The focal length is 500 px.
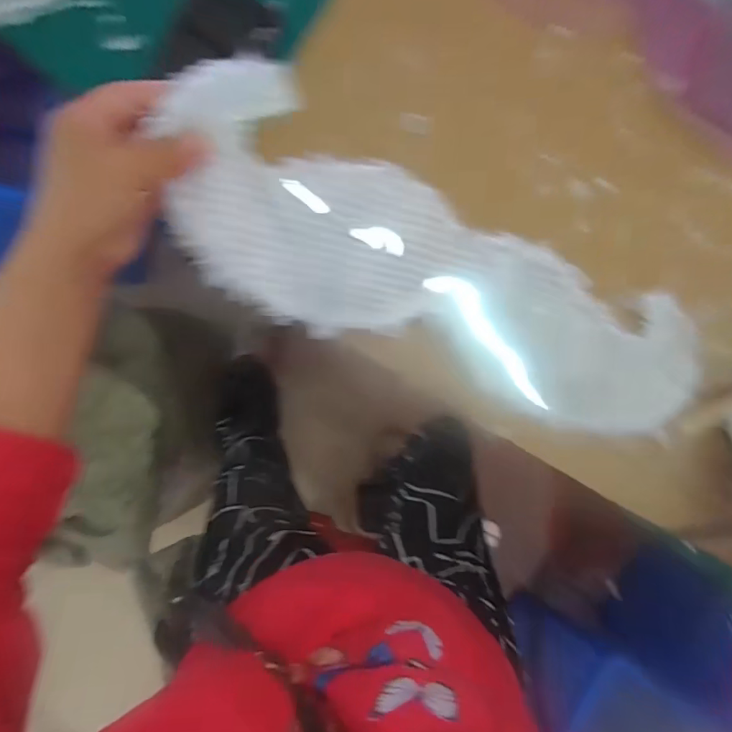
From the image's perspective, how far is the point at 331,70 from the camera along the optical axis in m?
0.459

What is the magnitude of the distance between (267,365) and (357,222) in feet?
2.796

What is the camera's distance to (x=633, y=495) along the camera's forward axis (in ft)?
1.333

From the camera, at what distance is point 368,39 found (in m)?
0.472

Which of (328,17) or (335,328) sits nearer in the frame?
(335,328)

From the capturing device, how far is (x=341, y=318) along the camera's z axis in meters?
0.381

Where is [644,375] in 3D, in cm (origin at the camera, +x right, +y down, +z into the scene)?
(23.8, 1.0, 41.8)

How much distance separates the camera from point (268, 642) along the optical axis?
337mm

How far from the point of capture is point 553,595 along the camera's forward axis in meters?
1.125

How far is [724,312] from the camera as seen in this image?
439 millimetres

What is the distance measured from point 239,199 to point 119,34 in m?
0.256

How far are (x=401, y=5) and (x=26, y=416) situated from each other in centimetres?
45.7

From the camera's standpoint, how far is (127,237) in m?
0.302

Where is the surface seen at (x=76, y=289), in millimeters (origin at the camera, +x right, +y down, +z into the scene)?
(-159, -41, 285)

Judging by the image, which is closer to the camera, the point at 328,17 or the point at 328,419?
the point at 328,17

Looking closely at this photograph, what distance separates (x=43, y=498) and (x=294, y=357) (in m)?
0.978

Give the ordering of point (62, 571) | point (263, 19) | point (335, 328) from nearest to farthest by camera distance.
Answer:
point (335, 328)
point (263, 19)
point (62, 571)

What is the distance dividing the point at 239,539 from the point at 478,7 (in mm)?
599

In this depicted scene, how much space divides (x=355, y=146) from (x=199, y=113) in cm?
18.5

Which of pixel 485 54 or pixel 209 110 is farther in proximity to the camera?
pixel 485 54

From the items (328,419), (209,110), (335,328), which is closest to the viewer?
(209,110)

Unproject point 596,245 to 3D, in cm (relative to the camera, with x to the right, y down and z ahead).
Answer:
(21.3, -10.9, 46.4)

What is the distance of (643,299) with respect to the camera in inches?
16.64
